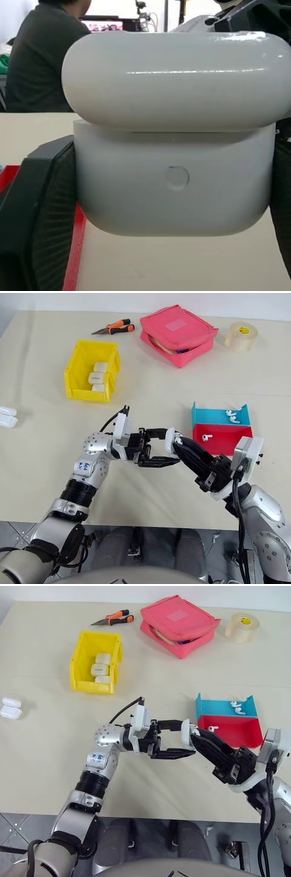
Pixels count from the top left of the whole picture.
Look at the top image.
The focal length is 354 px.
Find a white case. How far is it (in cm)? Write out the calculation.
Location: (176, 177)
Edges: (180, 235), (182, 33)
Apparent span = √((182 - 180)² + (235 - 33)²) = 202 px
True span ≈ 4.9 cm
Distance from the camera = focal length × true span / apparent span = 354 × 4.9 / 202 = 8.6 cm
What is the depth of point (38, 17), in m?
1.035
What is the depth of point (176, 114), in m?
0.077
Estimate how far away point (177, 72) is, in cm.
7.5
